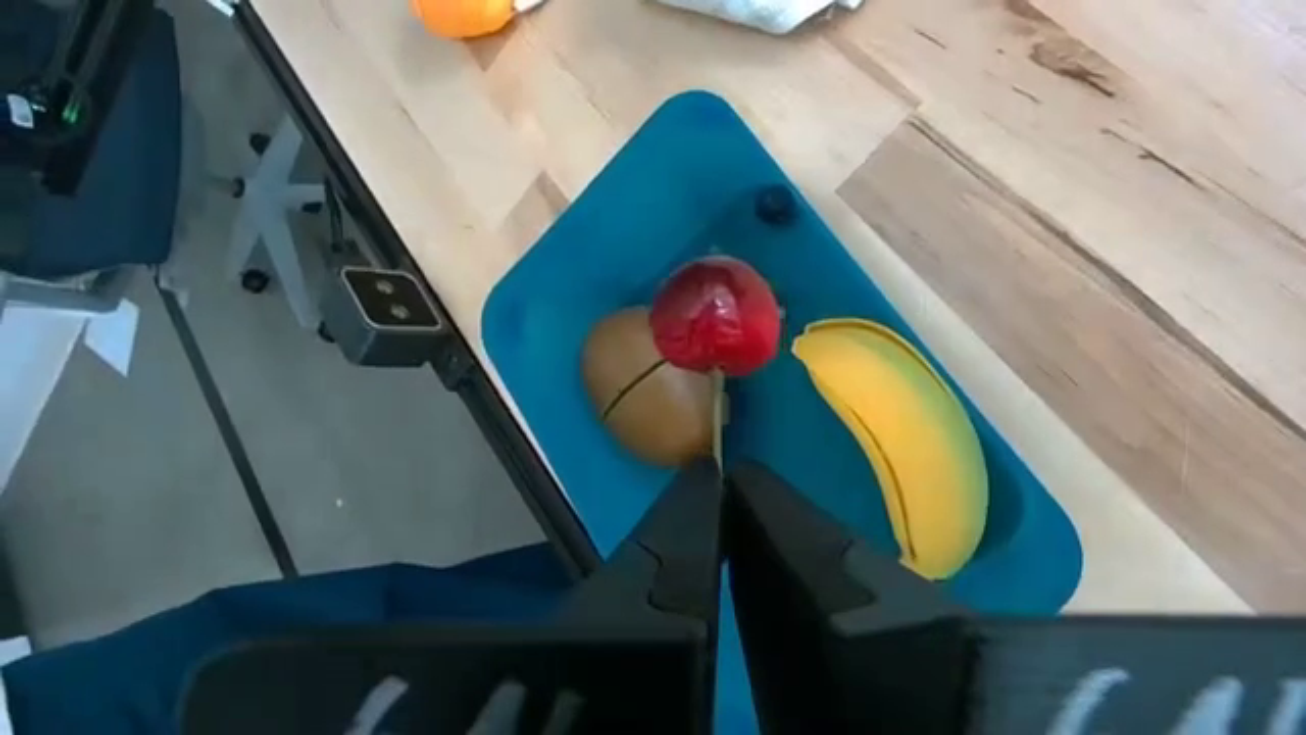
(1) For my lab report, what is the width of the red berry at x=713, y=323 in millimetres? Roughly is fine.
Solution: 24 mm
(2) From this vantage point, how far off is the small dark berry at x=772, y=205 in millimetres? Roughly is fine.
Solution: 264 mm
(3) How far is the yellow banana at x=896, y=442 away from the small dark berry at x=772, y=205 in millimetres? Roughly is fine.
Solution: 107 mm
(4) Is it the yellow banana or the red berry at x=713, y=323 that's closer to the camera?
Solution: the red berry
